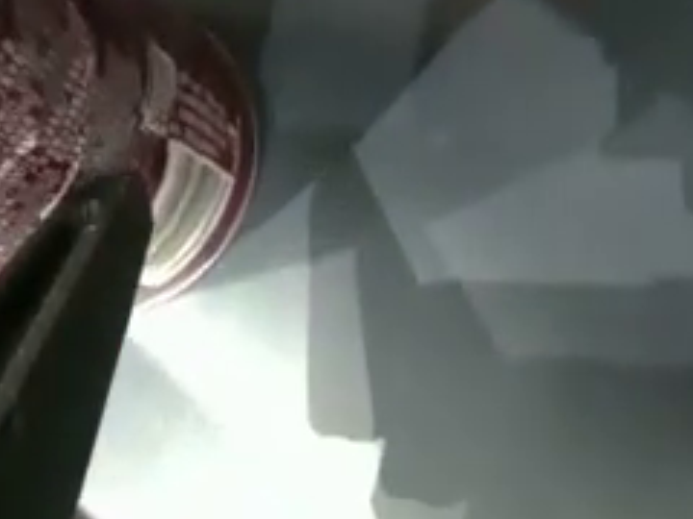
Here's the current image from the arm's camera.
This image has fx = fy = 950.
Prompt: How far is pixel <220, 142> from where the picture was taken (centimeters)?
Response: 19.0 centimeters

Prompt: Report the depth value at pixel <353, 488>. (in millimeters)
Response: 198 millimeters

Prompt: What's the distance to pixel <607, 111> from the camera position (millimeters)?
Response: 200 millimeters

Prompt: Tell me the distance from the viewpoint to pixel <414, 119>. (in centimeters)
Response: 20.7 centimeters

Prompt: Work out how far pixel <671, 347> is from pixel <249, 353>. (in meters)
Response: 0.089 meters

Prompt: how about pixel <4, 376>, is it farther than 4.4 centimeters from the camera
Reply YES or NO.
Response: YES

